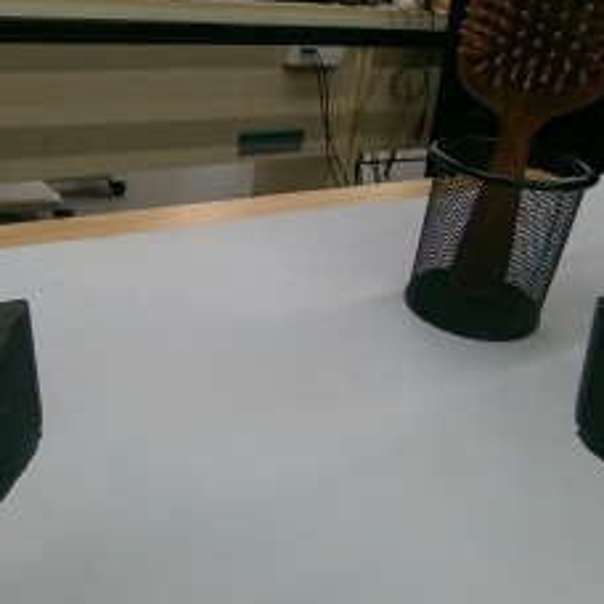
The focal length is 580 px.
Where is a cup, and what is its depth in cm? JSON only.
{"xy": [483, 308], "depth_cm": 33.0}
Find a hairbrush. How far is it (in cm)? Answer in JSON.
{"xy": [549, 19], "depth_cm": 29.7}
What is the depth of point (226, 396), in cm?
27.7
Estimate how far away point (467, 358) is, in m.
0.317
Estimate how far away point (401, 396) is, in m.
0.284
